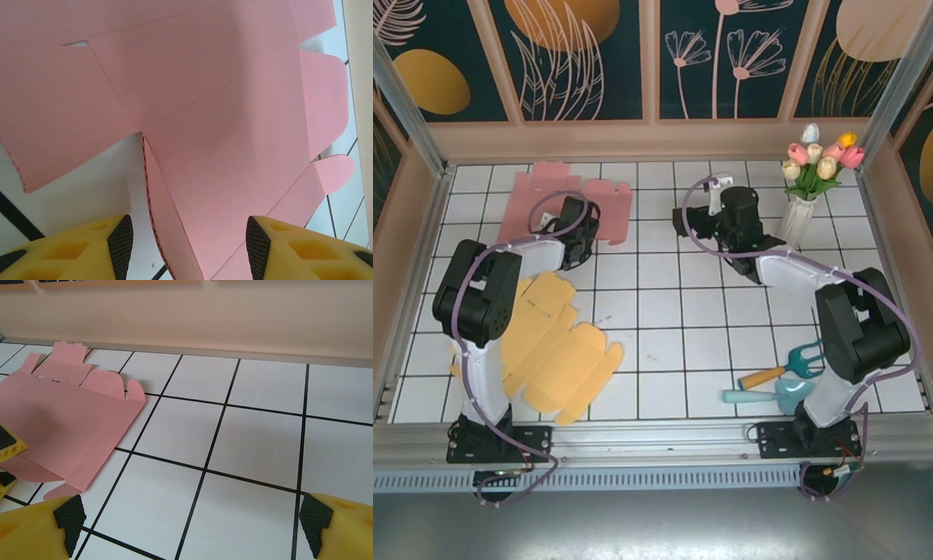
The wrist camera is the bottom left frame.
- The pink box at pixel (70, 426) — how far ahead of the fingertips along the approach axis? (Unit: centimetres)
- 23.9 cm
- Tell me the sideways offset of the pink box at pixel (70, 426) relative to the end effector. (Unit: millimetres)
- left: 178 mm
